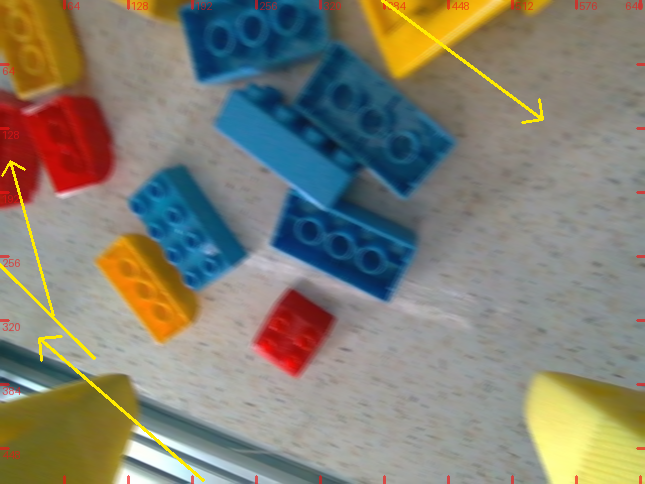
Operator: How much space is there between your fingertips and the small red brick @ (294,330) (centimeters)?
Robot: 12.1 cm.
